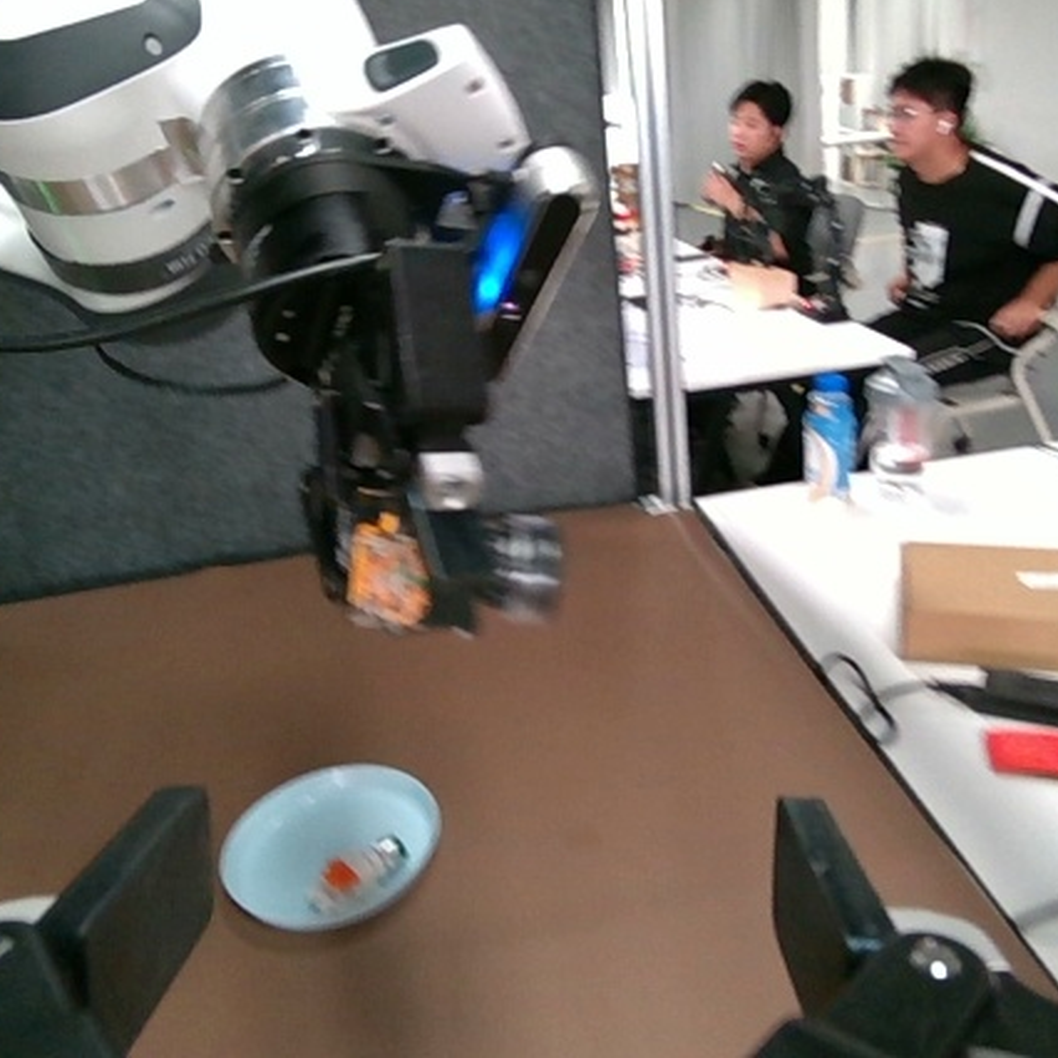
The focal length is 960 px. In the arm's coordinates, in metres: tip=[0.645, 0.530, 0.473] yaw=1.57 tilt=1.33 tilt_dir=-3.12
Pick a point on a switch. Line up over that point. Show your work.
Switch: pixel (396, 574)
Where the gripper would land: below the picture
Error right in the picture ≈ -0.058 m
Error up in the picture ≈ 0.201 m
Picture right, in the arm's axes = (cos(yaw), sin(yaw)) = (cos(1.57), sin(1.57)) = (0.001, 1.000)
Picture up, in the arm's axes = (-sin(yaw), cos(yaw)) = (-1.000, 0.001)
Move = error right × picture right + error up × picture up = -0.058 × (0.001, 1.000) + 0.201 × (-1.000, 0.001) = (-0.201, -0.058) m
Goal = tip + move = (0.645, 0.530) + (-0.201, -0.058) = (0.444, 0.472) m
Distance to move = √((-0.201)² + (-0.058)²) = 0.209 m
Lined up before the move (within 0.02 m)? 0.209 ≥ 0.02, so no
